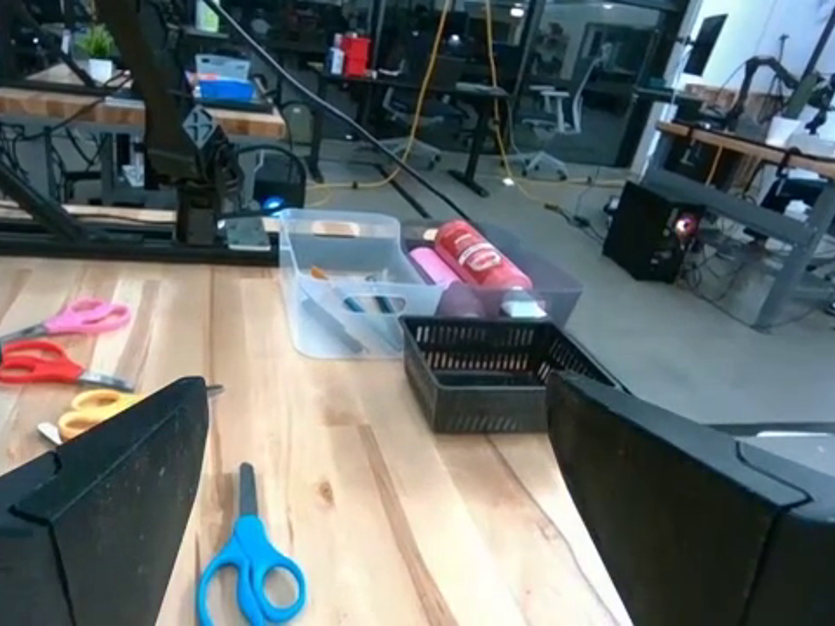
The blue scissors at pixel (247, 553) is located 0.245m from the end effector's fingertips.
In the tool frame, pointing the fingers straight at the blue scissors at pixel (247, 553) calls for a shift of 0.061m to the left and 0.183m down.
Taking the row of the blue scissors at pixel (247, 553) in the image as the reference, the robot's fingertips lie above it.
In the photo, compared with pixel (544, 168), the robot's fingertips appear lower.
